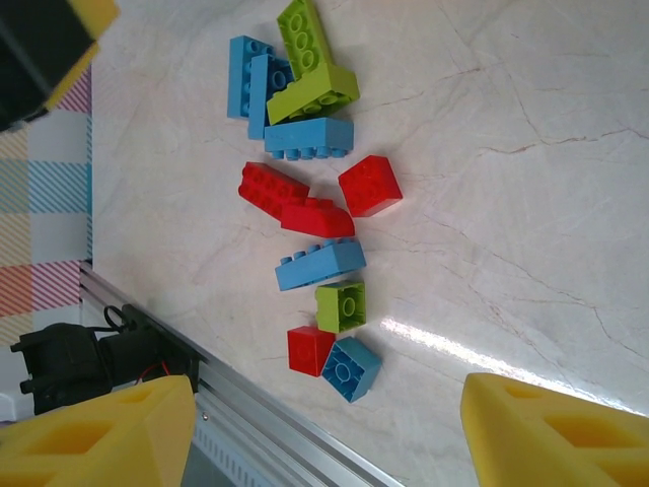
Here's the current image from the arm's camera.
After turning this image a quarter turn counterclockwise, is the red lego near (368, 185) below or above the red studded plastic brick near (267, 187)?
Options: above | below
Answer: above
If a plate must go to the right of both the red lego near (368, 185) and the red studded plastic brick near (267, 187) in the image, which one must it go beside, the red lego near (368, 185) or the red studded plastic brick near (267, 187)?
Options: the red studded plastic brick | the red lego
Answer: the red lego
